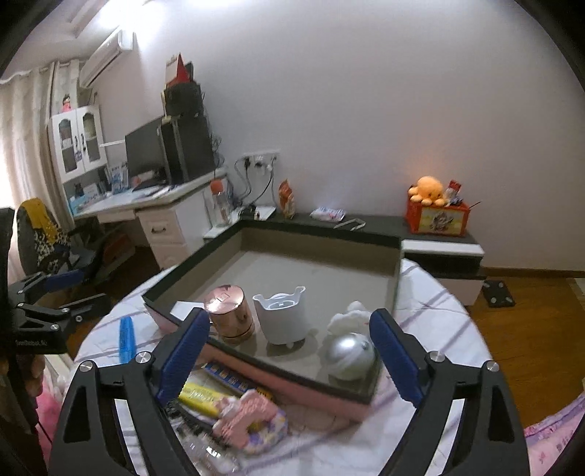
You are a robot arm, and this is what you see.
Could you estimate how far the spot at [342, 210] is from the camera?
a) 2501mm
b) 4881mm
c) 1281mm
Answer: c
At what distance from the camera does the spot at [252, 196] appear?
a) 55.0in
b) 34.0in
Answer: a
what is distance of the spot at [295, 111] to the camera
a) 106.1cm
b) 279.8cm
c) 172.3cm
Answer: a
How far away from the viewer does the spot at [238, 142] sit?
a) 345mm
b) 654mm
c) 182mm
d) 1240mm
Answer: d
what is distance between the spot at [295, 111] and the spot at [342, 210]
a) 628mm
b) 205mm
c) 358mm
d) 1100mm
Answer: a
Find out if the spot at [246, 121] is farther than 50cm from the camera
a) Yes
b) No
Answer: a
